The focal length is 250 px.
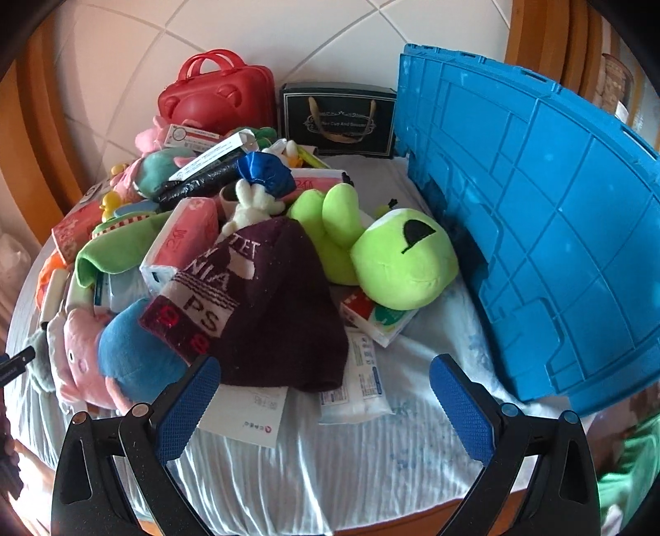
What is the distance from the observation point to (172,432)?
6.1cm

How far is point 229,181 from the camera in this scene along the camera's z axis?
1.017 ft

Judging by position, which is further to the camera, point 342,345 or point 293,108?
point 293,108

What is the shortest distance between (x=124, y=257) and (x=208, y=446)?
0.23 meters

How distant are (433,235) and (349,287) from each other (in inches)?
4.32

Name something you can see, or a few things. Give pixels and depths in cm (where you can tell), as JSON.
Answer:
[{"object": "big blue bin", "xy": [545, 231]}, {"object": "dark purple hat", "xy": [268, 305], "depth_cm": 21.4}, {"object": "flat white pack", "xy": [359, 384]}, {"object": "green toy", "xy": [396, 256], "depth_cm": 21.3}]

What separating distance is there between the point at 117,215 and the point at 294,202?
24.8 cm

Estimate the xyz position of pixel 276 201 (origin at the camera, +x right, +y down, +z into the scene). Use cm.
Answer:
(-5.3, -9.1, 27.8)

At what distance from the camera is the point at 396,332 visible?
25.4 cm

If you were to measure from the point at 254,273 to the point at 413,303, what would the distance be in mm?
142

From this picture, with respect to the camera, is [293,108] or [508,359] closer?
[508,359]

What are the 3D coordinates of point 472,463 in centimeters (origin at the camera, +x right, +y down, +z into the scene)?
(15.4, 19.0, 17.9)

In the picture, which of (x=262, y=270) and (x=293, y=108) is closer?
(x=262, y=270)

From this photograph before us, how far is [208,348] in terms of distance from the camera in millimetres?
181

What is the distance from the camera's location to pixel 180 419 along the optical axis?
2.64 inches

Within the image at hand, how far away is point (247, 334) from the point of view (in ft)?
0.66

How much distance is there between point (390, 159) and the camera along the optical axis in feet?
1.81

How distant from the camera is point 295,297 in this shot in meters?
0.23
